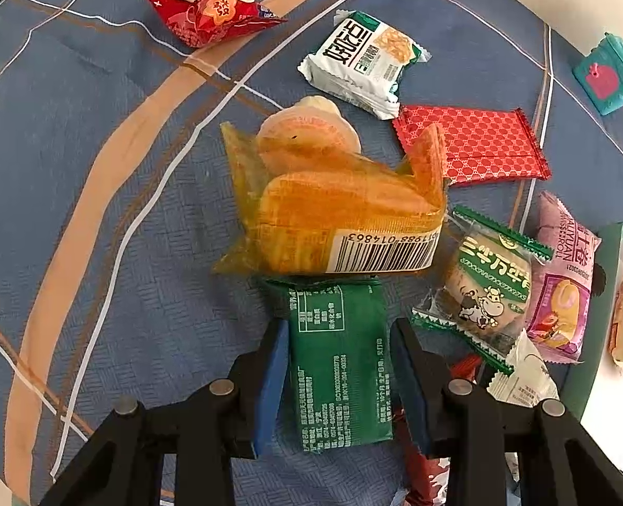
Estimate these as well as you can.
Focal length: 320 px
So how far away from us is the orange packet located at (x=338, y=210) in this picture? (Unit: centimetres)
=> ~11.4 cm.
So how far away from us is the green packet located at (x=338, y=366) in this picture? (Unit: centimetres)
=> ~12.1 cm.
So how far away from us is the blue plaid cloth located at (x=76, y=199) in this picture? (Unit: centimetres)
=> ~13.9 cm.
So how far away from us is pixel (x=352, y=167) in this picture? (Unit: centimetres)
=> ~12.0 cm.
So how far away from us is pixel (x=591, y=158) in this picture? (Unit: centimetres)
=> ~21.4 cm.
